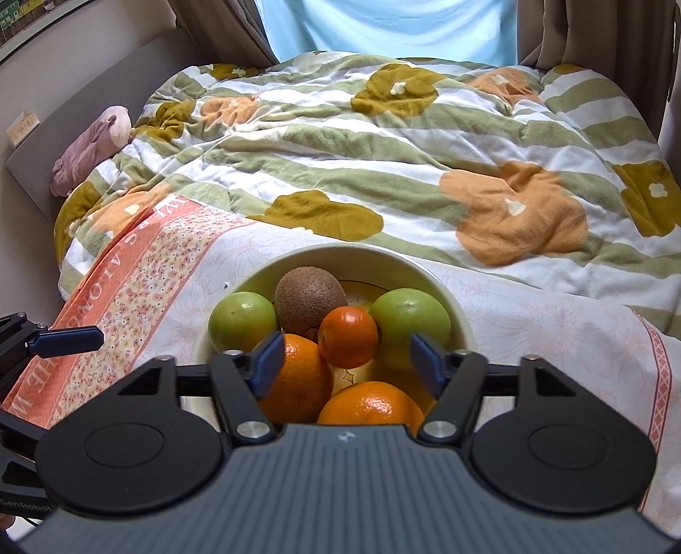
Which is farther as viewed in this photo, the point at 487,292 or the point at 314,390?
the point at 487,292

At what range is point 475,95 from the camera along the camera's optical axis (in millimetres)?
638

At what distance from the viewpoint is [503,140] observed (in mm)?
569

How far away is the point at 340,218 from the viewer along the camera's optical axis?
566 millimetres

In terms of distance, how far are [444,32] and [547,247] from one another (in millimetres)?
1085

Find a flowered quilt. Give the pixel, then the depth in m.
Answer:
(382,140), 0.678 m

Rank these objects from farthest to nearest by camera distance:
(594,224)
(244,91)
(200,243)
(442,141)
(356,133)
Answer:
1. (244,91)
2. (356,133)
3. (442,141)
4. (594,224)
5. (200,243)

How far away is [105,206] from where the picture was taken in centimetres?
76.4

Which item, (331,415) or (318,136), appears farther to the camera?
(318,136)

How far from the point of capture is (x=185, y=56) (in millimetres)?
1209

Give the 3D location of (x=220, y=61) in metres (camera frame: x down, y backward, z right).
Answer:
(-1.041, -1.314, -0.640)

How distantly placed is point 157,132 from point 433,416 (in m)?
1.20

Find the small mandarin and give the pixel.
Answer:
[348,337]

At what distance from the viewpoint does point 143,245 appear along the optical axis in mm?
378

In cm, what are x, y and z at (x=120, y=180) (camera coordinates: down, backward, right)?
(-26.6, -82.7, -73.3)

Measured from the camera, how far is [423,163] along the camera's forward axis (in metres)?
0.63

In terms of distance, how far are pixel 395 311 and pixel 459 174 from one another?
46.5cm

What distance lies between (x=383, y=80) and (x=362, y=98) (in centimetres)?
8.6

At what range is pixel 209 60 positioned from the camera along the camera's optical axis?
4.327 feet
